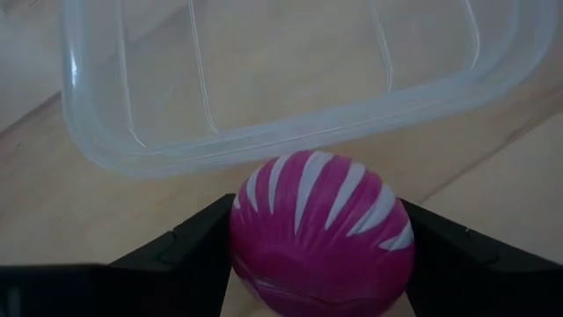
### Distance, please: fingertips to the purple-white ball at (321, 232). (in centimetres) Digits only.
3.9

